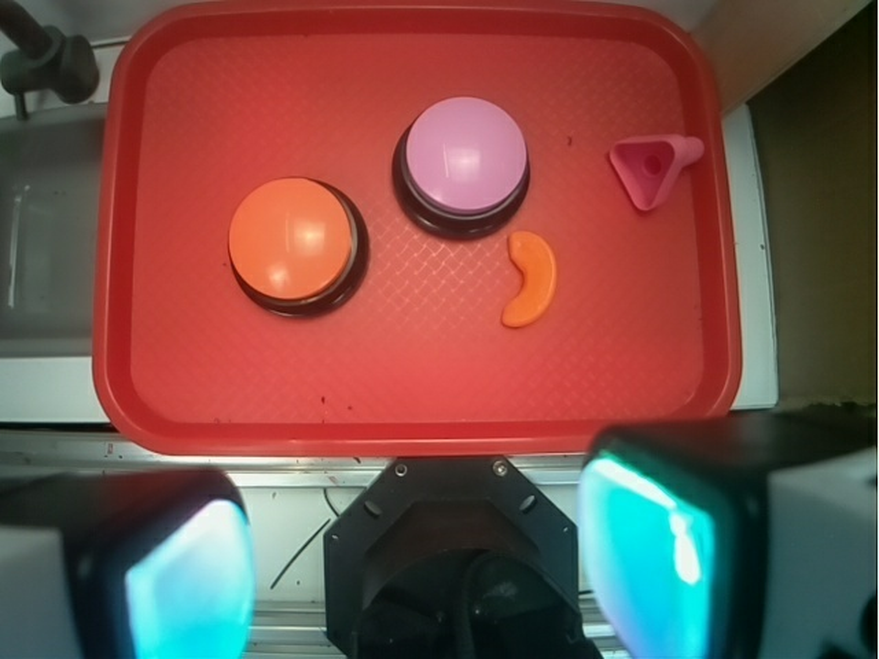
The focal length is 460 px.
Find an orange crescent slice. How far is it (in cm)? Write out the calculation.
Position in the image: (529, 278)
Edge pixels: (527, 324), (534, 234)
Span in pixels = sqrt((534 - 527)**2 + (324 - 234)**2) = 90 px
Actual span ~ 5.8 cm
Distance = focal length * actual span / span in pixels = 460 * 5.8 / 90 = 29.6 cm
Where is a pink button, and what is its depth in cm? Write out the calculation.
Position in the image: (464, 155)
Edge pixels: (401, 157), (526, 157)
Span in pixels = 526 - 401 = 125 px
Actual span ~ 7.3 cm
Distance = focal length * actual span / span in pixels = 460 * 7.3 / 125 = 26.9 cm
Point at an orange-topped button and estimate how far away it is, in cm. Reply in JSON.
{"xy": [293, 240], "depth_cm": 25.5}
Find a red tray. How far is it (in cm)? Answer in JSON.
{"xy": [412, 397], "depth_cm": 28.8}
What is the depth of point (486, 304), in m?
0.292
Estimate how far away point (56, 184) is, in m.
0.300
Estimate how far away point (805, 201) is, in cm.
27.8
